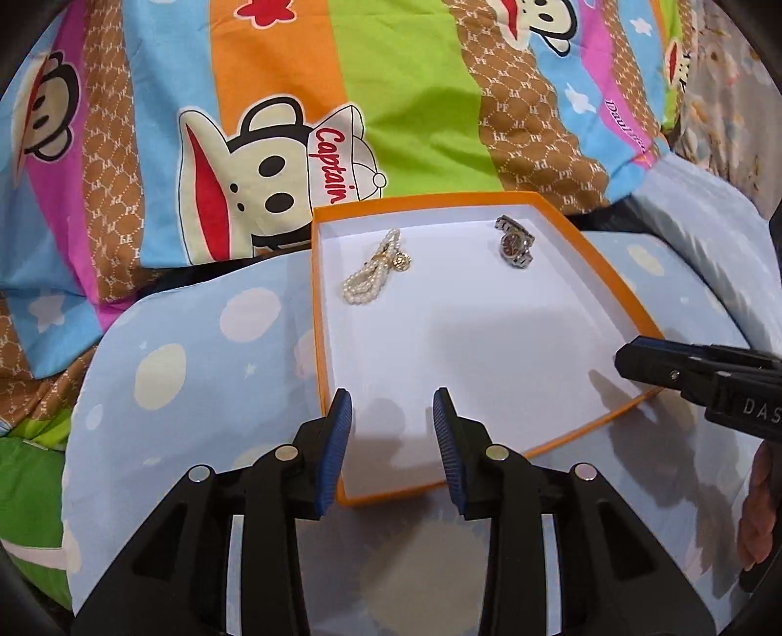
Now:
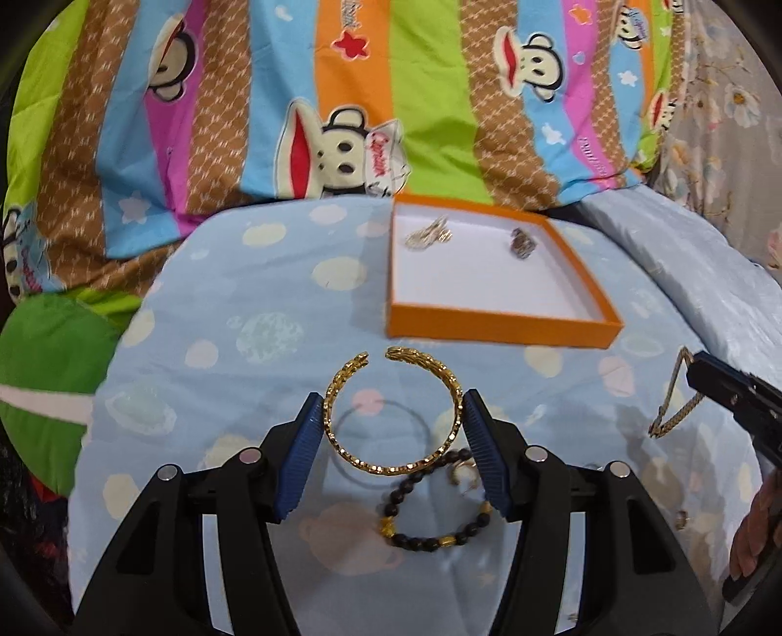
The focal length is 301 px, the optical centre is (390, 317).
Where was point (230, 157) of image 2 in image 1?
[126, 218]
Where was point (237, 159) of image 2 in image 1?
[135, 219]
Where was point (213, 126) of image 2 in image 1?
[105, 177]
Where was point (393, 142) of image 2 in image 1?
[351, 140]
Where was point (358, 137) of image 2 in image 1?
[292, 144]
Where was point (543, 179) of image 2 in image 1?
[586, 170]
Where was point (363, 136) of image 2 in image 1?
[301, 139]
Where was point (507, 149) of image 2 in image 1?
[526, 126]
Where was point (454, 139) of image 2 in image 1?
[448, 119]
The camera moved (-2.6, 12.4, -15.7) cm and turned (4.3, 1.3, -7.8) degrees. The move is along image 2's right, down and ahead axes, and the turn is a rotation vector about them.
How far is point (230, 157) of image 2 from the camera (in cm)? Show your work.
Same point in image 1: (126, 218)
Lens distortion: too large to triangulate
Estimated depth: about 38.3 cm
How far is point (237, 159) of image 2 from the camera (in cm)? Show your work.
Same point in image 1: (135, 219)
Lens distortion: too large to triangulate
Estimated depth: about 38.5 cm
